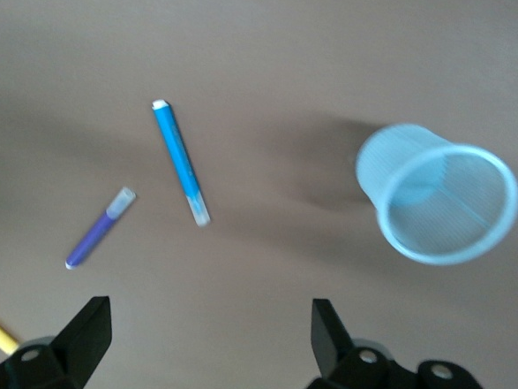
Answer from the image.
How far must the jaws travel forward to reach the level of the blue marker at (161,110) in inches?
6.8
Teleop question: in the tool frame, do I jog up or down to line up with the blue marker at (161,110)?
up
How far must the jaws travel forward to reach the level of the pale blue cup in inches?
5.9
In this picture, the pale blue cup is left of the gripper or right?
right
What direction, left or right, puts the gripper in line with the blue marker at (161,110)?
left
